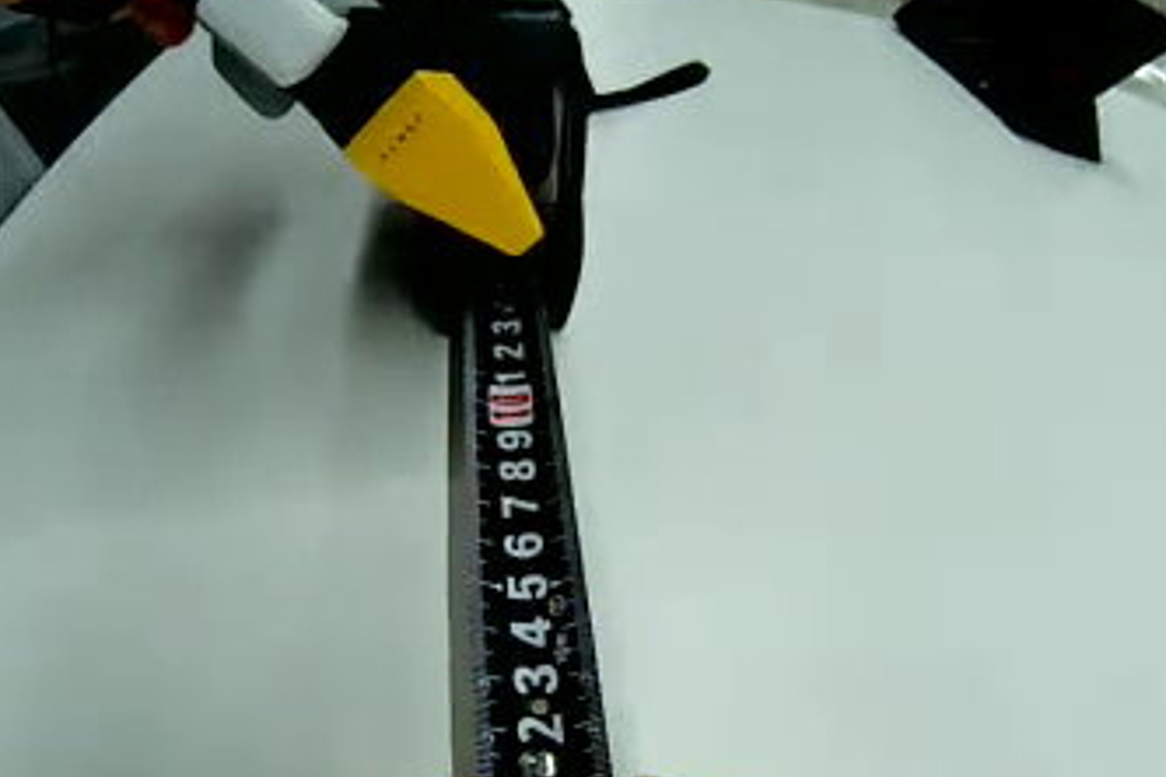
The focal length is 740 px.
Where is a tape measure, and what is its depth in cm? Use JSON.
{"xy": [540, 771], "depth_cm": 11.1}
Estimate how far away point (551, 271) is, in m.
0.205
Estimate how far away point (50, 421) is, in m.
0.187
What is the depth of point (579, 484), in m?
0.183
